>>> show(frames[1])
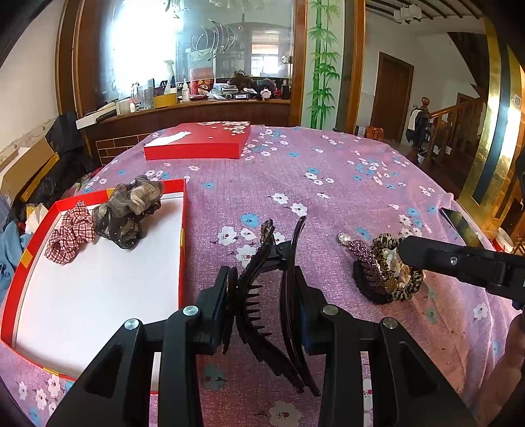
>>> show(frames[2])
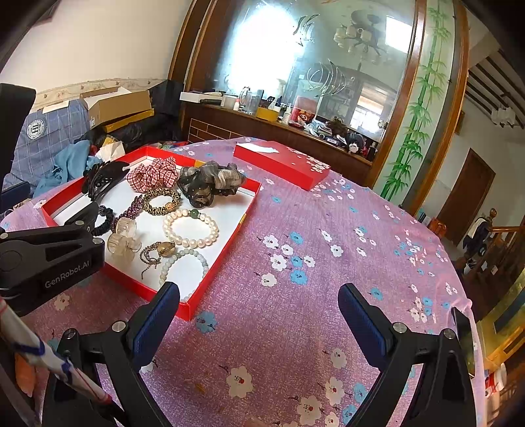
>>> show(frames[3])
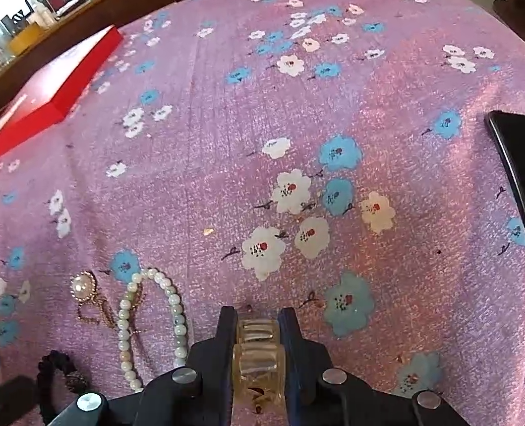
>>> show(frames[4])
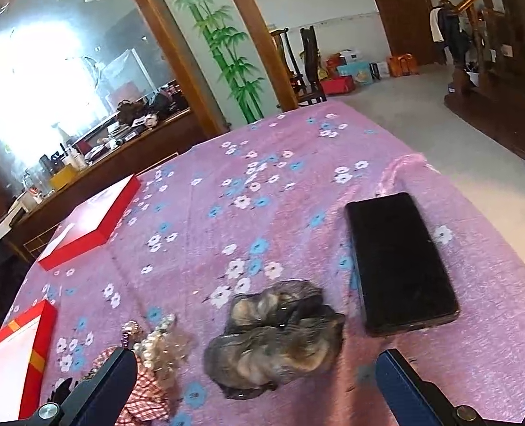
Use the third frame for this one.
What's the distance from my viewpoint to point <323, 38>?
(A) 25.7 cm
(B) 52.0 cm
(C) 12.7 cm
A
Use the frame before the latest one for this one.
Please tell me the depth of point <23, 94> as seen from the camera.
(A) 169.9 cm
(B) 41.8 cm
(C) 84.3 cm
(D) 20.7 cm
B
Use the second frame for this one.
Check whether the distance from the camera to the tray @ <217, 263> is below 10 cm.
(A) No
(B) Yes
A
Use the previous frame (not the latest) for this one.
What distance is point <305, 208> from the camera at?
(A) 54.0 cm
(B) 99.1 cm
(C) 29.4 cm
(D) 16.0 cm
D
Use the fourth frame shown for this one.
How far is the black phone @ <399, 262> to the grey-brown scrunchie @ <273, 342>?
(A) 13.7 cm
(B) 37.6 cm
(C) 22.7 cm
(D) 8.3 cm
A
